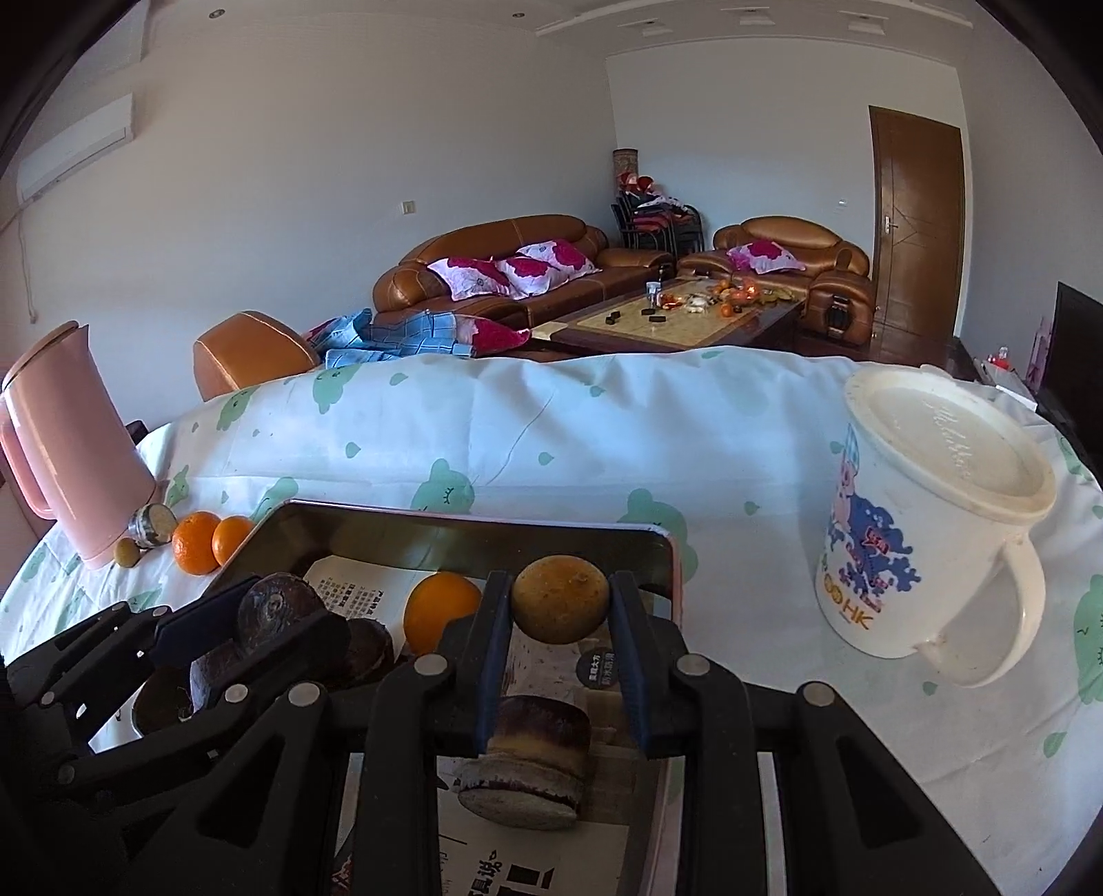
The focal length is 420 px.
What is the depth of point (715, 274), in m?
2.800
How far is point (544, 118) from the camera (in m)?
2.753
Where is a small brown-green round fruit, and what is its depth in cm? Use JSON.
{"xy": [560, 595], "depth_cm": 10.7}
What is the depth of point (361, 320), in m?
1.279
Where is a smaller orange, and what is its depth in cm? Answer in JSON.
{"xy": [227, 536], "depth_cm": 20.7}
